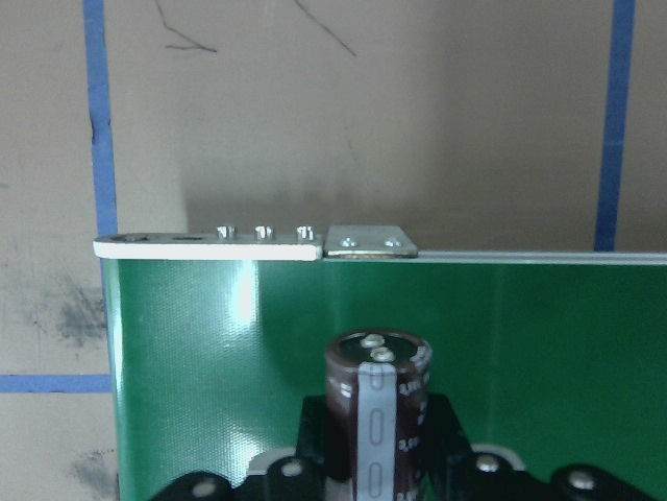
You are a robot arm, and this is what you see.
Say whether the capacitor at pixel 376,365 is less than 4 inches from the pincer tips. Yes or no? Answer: yes
